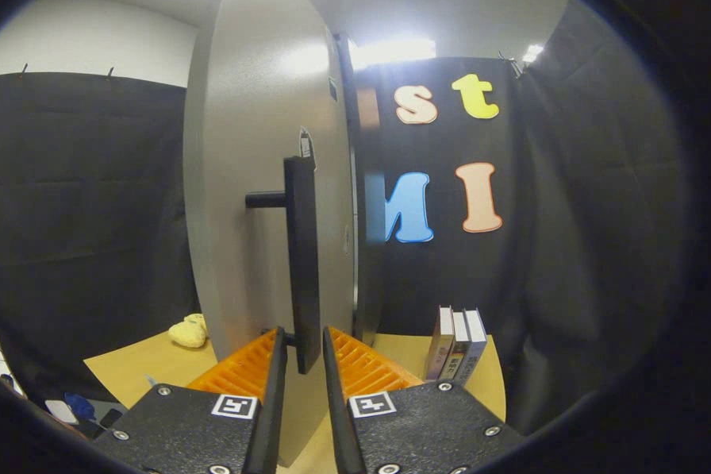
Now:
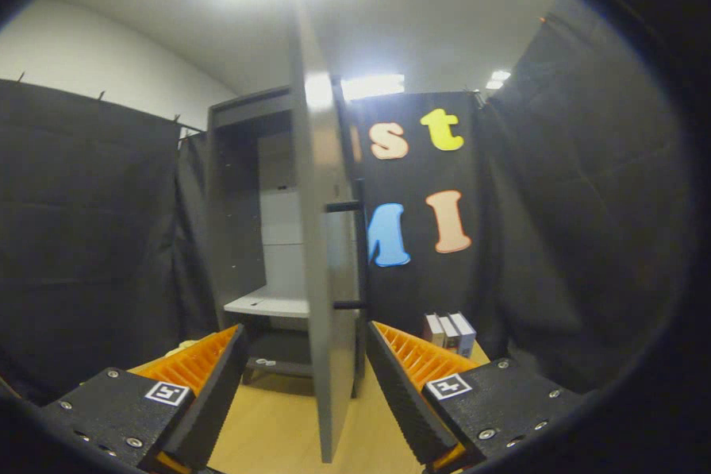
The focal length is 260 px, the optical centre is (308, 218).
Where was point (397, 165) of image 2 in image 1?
[425, 131]
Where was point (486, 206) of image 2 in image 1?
[521, 183]
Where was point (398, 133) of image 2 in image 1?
[426, 97]
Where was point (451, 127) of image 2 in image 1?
[485, 94]
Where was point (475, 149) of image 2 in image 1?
[512, 120]
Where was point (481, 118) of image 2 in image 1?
[518, 87]
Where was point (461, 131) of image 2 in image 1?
[496, 99]
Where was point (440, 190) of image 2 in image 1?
[472, 162]
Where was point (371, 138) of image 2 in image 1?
[396, 101]
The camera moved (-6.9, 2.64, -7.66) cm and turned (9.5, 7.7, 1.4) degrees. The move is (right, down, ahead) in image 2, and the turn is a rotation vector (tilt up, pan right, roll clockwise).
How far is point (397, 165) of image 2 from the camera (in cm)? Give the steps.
In image 1: (425, 131)
Lens distortion: too large to triangulate
Depth by eye ≈ 108.5 cm
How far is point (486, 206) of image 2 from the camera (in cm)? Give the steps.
In image 1: (521, 183)
Lens distortion: too large to triangulate
Depth by eye ≈ 95.2 cm
